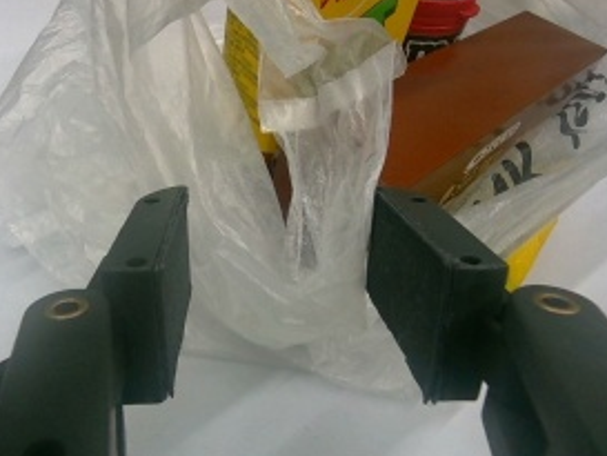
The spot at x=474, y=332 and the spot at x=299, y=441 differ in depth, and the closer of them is the spot at x=474, y=332.
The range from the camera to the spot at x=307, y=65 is 5 inches.
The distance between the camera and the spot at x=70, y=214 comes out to 7 inches.
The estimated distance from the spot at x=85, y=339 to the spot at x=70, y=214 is 5 inches.
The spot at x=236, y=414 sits 6 inches from the camera.
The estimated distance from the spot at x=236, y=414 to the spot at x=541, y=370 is 4 inches.
